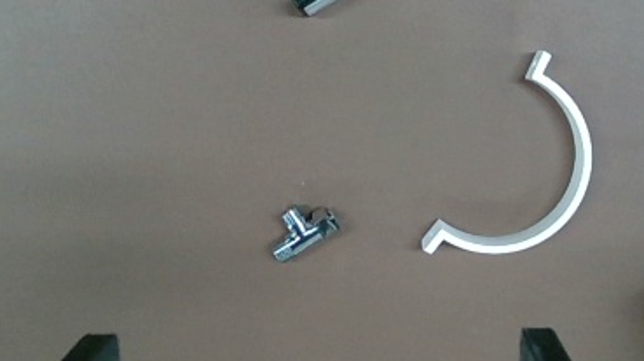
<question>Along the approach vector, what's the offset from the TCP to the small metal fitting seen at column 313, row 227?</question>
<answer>approx. 39.5 cm</answer>
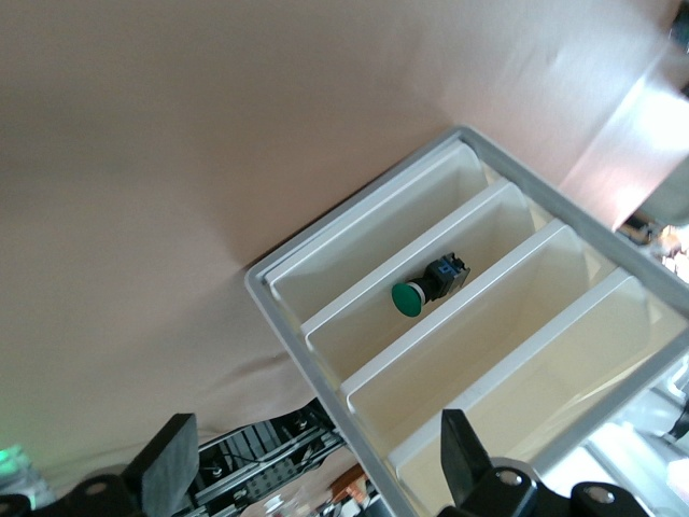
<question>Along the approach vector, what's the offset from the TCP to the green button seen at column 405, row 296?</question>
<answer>approx. 27.1 cm</answer>
